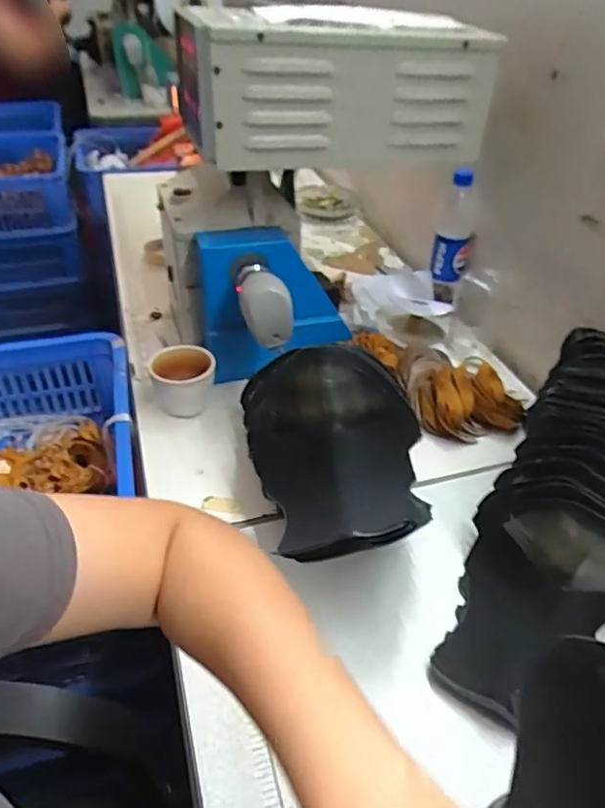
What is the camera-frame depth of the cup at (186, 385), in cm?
75.6
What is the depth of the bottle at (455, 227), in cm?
94.4
